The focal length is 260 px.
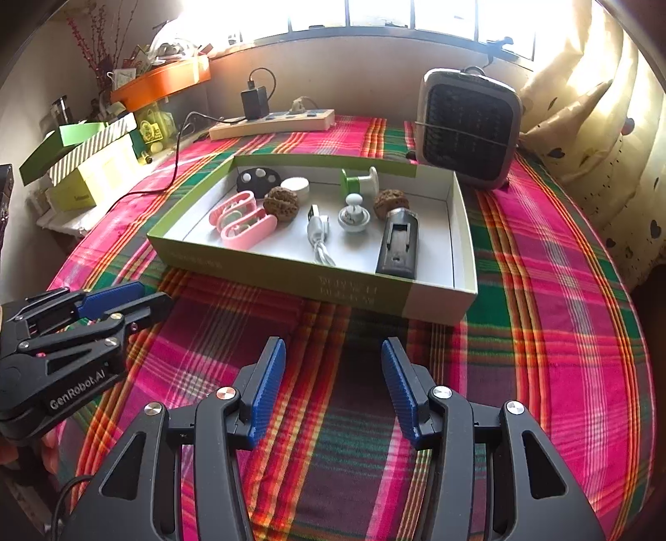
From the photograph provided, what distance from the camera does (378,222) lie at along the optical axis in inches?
8.32

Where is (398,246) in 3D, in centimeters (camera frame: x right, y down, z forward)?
(4.4, -2.1, 16.2)

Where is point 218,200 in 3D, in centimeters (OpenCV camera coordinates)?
(-12.2, -8.5, 25.0)

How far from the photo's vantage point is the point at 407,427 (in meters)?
0.073

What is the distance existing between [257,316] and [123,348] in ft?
0.289

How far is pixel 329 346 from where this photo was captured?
145 mm

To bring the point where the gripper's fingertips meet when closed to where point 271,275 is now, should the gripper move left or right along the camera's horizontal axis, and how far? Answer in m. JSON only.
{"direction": "left", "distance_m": 0.038}

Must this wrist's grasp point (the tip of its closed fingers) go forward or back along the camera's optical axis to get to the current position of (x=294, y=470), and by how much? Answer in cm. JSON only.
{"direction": "back", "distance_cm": 2.9}

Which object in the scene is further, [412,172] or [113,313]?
[412,172]

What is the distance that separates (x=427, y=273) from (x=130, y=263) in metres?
0.279

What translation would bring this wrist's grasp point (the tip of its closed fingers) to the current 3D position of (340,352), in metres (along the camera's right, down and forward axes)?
(0.004, 0.005, 0.013)

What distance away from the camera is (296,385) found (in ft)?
0.429

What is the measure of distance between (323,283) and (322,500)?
0.386ft

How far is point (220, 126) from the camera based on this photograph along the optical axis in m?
0.423

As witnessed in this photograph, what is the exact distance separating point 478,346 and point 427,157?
0.215 m

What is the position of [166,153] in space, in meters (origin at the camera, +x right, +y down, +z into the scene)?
(-0.381, -0.292, 0.450)

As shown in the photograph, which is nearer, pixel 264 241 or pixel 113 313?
pixel 113 313

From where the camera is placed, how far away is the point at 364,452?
105 mm

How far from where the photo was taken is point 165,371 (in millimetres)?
135

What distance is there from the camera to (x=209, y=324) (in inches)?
6.20

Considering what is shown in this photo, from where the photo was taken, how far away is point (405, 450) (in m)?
0.104

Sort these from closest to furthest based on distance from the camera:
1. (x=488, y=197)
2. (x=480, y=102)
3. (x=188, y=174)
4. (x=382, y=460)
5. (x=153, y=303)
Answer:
(x=382, y=460) < (x=153, y=303) < (x=480, y=102) < (x=488, y=197) < (x=188, y=174)

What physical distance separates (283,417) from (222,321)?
0.250 feet

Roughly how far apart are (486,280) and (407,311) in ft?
0.258

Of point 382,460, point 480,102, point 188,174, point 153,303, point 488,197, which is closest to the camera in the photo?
point 382,460

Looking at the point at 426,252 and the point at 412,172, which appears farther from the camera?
the point at 412,172

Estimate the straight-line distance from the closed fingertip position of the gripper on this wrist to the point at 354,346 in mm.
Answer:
19
